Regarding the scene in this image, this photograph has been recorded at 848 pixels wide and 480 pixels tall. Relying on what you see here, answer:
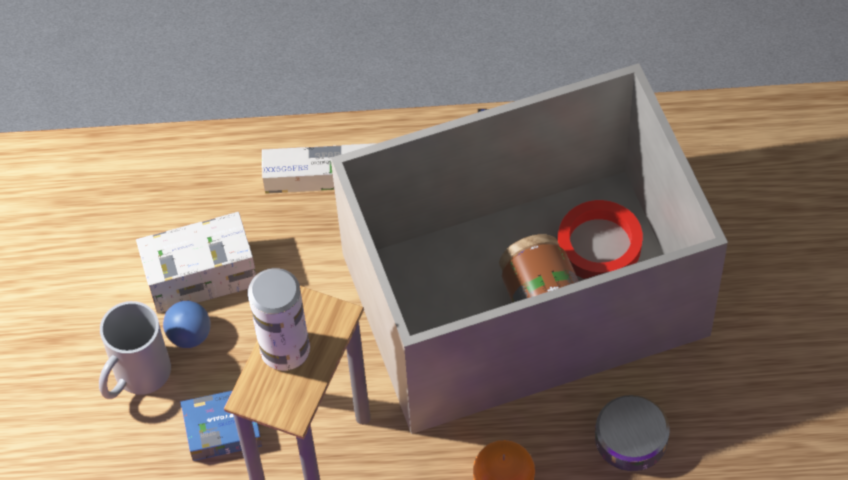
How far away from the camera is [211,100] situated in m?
3.752

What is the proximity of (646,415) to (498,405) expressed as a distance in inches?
6.98

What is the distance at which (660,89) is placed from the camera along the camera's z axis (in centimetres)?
373.5

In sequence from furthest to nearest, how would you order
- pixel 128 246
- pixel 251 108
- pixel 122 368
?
pixel 251 108, pixel 128 246, pixel 122 368

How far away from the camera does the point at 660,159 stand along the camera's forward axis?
2.477 meters

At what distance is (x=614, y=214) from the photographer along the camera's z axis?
2.603 m

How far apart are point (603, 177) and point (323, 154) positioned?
352mm

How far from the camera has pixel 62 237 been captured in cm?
263.7

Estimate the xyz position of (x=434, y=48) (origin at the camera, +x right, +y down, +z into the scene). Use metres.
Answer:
(0.019, -0.343, 3.795)

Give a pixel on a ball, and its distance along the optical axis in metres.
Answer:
(186, 324), 2.508 metres

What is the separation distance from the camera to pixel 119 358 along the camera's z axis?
2446 millimetres

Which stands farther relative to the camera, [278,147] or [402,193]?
[278,147]

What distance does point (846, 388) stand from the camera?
249.8cm

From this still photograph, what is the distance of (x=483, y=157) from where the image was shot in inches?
99.02

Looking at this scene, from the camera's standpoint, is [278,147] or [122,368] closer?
[122,368]

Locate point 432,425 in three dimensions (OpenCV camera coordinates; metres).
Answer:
(0.010, 0.218, 2.485)

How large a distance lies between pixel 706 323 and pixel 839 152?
32.4 centimetres

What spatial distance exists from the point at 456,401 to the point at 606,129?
0.384 meters
